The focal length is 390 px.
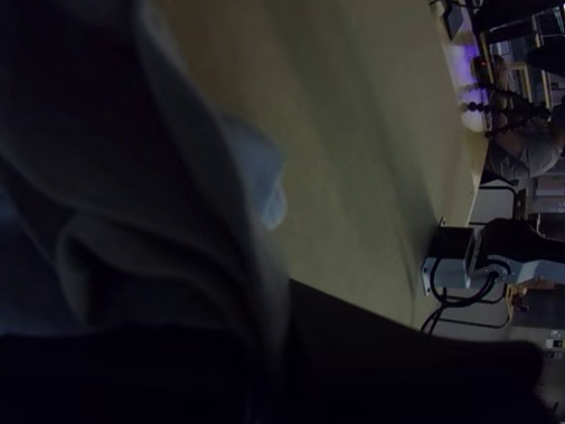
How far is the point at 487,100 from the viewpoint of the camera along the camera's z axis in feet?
4.350

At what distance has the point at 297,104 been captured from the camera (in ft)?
0.936

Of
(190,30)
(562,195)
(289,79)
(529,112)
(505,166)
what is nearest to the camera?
(190,30)

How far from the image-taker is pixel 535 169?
1694mm

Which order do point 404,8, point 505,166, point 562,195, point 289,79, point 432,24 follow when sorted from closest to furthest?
point 289,79 → point 404,8 → point 432,24 → point 505,166 → point 562,195

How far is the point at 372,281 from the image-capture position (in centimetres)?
38.2

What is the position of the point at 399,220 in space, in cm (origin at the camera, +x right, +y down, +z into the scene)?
(13.4, 1.1, 42.9)

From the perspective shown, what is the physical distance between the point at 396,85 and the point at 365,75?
0.077 m

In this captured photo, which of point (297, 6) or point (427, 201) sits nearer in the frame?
point (297, 6)

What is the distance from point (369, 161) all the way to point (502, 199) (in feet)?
8.527

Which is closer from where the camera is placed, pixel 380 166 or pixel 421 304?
pixel 380 166

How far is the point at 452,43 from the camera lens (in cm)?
110.3

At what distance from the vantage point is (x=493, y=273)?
0.457 metres

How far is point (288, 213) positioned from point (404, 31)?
12.94 inches

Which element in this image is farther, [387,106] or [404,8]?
[404,8]

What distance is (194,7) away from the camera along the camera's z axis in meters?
0.210

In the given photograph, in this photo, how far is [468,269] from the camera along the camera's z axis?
0.482 metres

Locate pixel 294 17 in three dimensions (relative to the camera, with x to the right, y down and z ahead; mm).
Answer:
(11, -156, 282)

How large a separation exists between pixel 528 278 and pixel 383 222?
0.786 feet

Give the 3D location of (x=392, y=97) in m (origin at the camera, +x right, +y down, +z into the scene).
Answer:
(0.125, -0.128, 0.413)

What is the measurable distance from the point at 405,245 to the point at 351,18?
263 millimetres

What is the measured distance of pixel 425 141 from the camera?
0.492 m

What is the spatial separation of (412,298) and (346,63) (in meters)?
0.302
